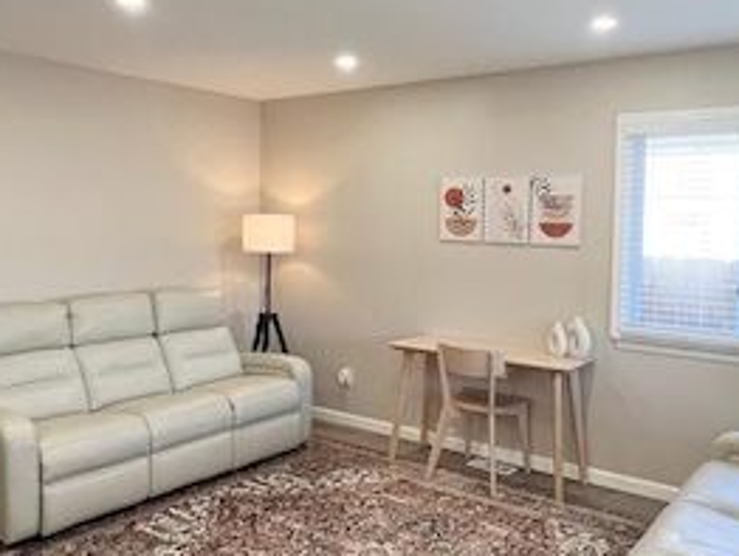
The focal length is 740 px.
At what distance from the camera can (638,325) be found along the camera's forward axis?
4072mm

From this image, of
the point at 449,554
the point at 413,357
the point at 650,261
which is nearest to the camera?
the point at 449,554

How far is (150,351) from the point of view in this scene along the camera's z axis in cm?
448

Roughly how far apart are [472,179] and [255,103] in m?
1.98

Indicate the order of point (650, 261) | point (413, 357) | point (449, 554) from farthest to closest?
point (413, 357) → point (650, 261) → point (449, 554)

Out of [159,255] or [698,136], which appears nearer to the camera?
[698,136]

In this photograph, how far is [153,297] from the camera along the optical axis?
4651mm

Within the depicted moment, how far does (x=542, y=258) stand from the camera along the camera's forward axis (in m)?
4.38

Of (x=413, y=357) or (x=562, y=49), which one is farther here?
(x=413, y=357)

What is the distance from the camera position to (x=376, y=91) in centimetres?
501

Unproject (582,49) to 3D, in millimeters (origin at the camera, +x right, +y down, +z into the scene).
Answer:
(1112, -1199, 3839)

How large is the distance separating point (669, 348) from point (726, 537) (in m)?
1.61

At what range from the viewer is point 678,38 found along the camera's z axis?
3569mm

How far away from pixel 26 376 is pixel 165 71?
78.4 inches

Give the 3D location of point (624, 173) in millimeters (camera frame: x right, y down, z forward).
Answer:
(1399, -580, 4046)

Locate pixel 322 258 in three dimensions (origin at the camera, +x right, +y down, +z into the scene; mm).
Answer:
(-336, -157, 5421)

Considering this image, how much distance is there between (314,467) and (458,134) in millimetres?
2231

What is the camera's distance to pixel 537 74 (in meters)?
4.34

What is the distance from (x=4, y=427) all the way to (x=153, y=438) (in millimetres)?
735

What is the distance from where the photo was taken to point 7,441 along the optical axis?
3.27m

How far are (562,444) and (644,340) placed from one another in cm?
75

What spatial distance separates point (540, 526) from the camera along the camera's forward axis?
3643mm

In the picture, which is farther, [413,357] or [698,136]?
[413,357]
